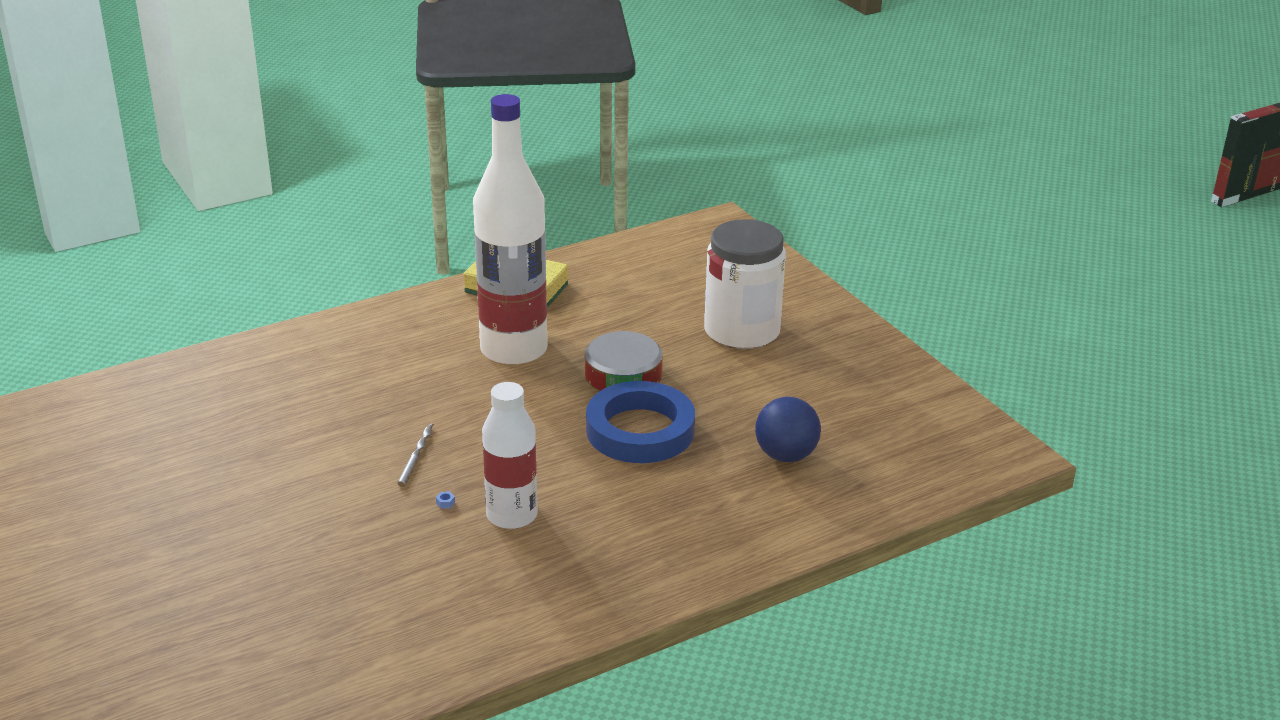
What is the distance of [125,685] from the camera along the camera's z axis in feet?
4.54

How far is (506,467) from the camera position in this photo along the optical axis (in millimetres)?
1524

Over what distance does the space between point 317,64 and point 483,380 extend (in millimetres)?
2806

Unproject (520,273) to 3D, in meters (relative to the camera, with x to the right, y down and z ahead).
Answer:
(-0.128, -0.093, 1.740)

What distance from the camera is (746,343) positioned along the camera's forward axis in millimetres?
1822

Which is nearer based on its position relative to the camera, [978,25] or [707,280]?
[707,280]

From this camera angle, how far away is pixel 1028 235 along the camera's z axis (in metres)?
3.63

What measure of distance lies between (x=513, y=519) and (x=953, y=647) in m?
1.19

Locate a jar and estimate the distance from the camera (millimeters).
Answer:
(744, 284), 1780 millimeters

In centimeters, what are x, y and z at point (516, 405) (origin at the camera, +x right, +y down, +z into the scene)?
(-11.4, 4.2, 150.0)

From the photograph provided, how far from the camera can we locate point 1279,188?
3.83 meters

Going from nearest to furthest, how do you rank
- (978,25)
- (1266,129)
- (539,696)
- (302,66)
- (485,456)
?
(539,696) < (485,456) < (1266,129) < (302,66) < (978,25)

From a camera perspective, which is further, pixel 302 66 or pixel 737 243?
pixel 302 66

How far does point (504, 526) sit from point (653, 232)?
60.6 centimetres

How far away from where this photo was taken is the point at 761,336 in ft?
5.98

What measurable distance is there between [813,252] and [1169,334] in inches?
30.12

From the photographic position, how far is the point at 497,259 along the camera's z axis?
1.73m

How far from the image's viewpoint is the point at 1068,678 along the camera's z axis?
247.8 centimetres
